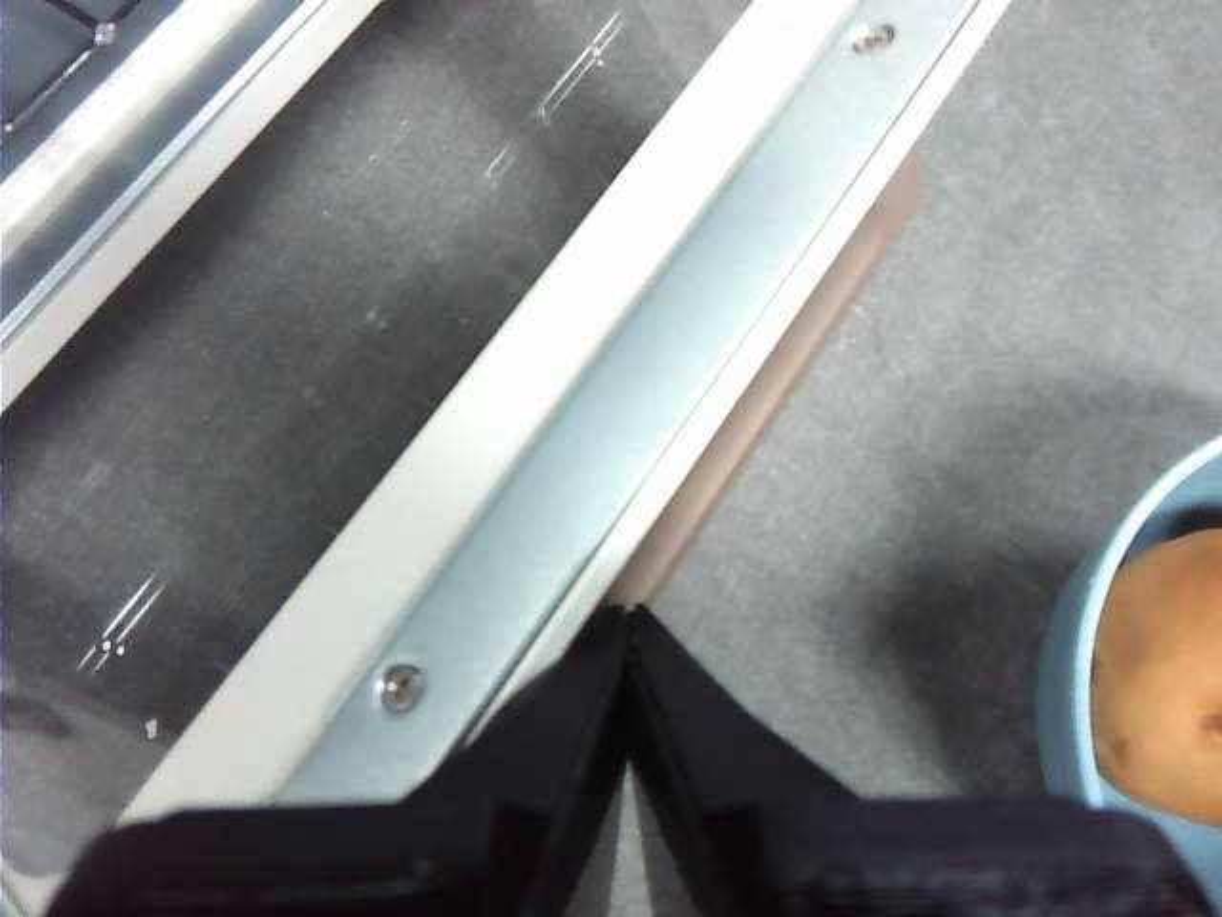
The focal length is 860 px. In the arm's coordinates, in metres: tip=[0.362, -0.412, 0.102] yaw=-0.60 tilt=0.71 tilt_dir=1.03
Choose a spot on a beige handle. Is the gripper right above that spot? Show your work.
Beige handle: at (762, 409)
Where the gripper would land: (652, 712)
Gap right in the image ≈ 0.022 m
Gap up in the image ≈ 0.044 m
Image right, in the arm's axes = (cos(yaw), sin(yaw)) = (cos(-0.60), sin(-0.60)) = (0.825, -0.565)
Image up, in the arm's axes = (-sin(yaw), cos(yaw)) = (0.565, 0.825)
Move = gap right × image right + gap up × image up = 0.022 × (0.825, -0.565) + 0.044 × (0.565, 0.825) = (0.043, 0.024) m
Target = tip + move = (0.362, -0.412) + (0.043, 0.024) = (0.405, -0.388) m
Length of the move = √(0.043² + 0.024²) = 0.049 m
Lined up (within 0.02 m)? 0.049 ≥ 0.02, so no
